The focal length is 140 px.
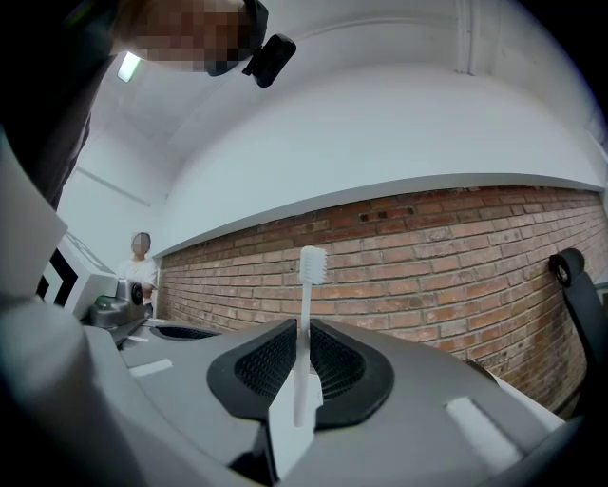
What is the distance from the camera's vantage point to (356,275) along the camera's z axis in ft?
1.672

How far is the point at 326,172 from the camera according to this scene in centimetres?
53.0

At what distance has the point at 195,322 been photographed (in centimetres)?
78.8

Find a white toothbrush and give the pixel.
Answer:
(311, 266)

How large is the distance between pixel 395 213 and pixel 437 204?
18.8 cm

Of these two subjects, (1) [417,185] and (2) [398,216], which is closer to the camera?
(1) [417,185]

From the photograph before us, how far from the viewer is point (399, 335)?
1.261 ft

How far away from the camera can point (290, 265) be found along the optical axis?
63.2 centimetres

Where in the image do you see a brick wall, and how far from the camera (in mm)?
(427, 277), 404 mm

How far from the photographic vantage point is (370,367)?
0.145ft

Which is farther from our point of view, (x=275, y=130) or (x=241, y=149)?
(x=241, y=149)

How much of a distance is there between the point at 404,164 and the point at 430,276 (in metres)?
0.407

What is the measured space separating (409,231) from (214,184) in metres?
1.206

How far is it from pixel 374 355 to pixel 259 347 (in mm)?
57

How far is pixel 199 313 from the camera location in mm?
789

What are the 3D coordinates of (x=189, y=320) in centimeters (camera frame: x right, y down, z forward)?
(-86.1, 56.7, 82.3)

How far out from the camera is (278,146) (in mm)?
714

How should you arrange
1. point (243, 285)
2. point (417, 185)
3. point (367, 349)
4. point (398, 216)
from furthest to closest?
point (243, 285)
point (398, 216)
point (417, 185)
point (367, 349)

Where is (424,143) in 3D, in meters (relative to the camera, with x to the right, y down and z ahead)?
(0.472, -0.400, 0.401)
